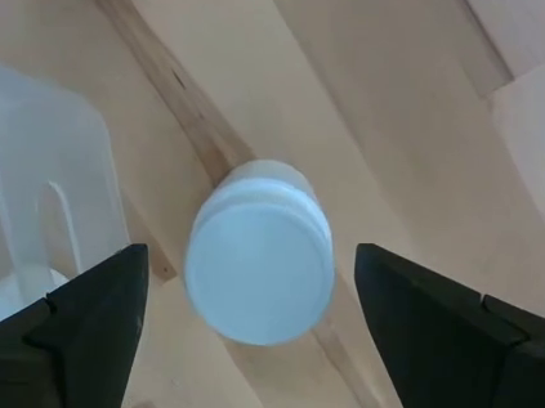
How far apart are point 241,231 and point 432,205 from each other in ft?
0.356

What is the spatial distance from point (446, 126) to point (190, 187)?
107mm

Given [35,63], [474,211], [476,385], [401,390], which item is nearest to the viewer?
[476,385]

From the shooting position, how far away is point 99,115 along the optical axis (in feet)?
0.557

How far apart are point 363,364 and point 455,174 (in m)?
0.090

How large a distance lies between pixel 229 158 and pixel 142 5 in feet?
0.232

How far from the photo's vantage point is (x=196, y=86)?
16.9cm

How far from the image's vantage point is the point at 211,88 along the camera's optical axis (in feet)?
0.556

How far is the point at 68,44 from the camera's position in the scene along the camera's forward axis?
0.164m

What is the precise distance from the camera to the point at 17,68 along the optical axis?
165 mm

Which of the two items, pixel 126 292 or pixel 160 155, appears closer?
pixel 126 292

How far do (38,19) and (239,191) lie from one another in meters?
0.126

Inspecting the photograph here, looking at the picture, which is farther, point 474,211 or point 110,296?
point 474,211

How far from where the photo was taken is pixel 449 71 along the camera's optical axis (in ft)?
0.561

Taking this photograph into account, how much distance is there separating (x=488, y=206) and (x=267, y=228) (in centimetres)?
12.1

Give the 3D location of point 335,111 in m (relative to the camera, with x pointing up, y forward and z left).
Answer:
(0.038, 0.173, -0.025)

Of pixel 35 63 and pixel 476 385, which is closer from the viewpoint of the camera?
pixel 476 385

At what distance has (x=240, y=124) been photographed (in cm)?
17.3

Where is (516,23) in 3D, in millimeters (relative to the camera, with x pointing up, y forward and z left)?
(68, 168, -91)

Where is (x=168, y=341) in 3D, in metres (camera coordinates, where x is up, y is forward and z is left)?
(-0.062, 0.187, 0.047)

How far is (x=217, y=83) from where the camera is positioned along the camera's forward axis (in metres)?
0.169

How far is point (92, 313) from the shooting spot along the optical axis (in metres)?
0.065

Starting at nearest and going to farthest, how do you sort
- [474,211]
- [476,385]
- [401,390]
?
[476,385], [401,390], [474,211]
